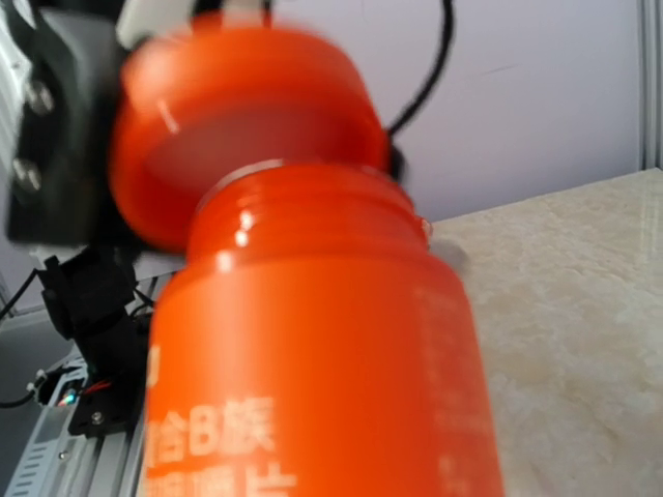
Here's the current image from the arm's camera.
[request] Tell me the distance from the viewpoint to point x=625, y=172. No need to be exact. Reply in plain English.
[reply] 77 centimeters.
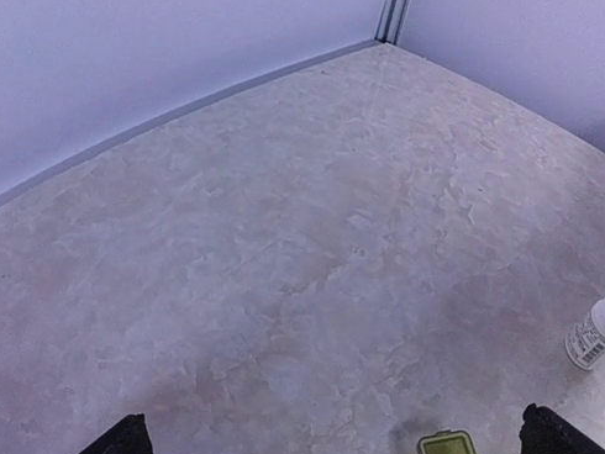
[request] Tell me the distance from the viewpoint to point x=14, y=270. No need to be exact. Reply in plain English.
[reply] 24 centimeters.
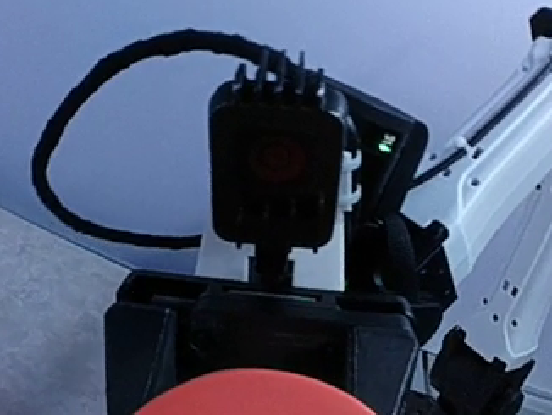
[request] Tell me the distance from the viewpoint to point x=134, y=178. No need to be exact. Reply in plain English.
[reply] 76 centimeters.
